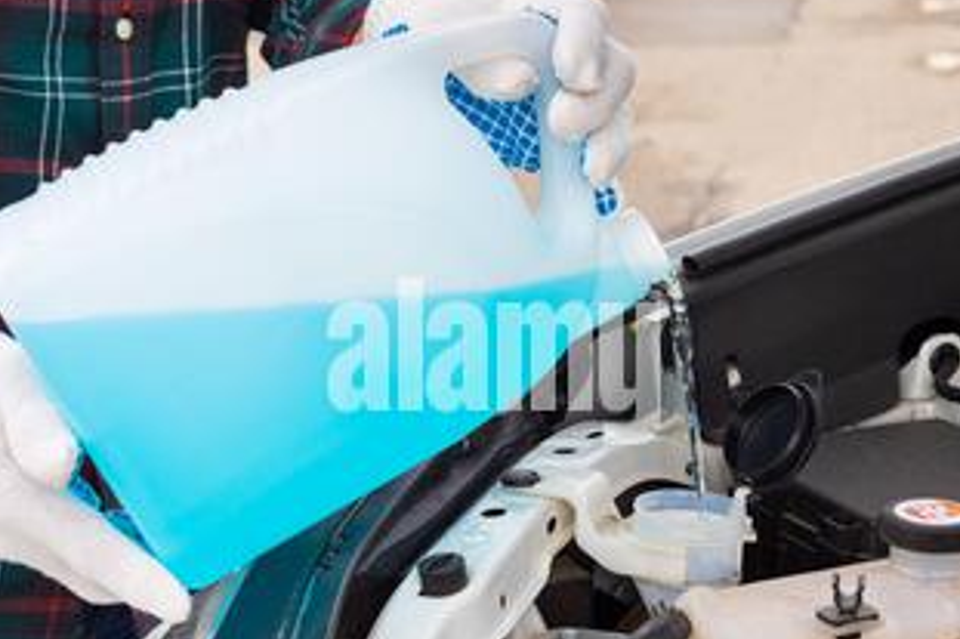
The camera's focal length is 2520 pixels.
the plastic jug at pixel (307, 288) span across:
7.4 inches
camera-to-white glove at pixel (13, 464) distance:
43.6 inches
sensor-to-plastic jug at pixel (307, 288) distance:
44.5 inches
